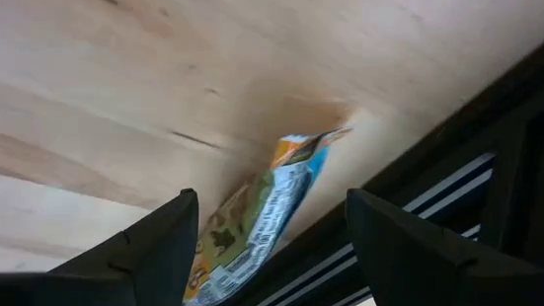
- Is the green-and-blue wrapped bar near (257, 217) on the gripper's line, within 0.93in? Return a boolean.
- True
